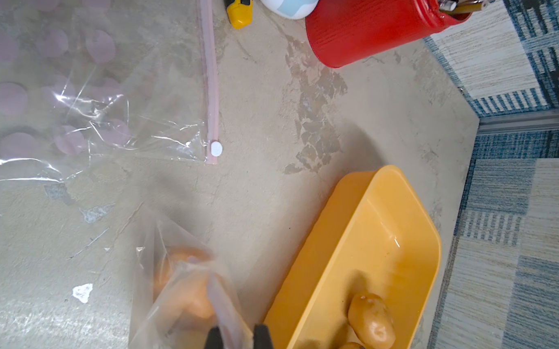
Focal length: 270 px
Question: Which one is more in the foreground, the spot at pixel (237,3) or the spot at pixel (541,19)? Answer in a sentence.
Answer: The spot at pixel (237,3) is the nearer one.

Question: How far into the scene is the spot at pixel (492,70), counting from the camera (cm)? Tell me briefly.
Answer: About 65.8 cm from the camera.

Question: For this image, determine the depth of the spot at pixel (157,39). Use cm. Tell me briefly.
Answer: 26.8 cm, roughly.

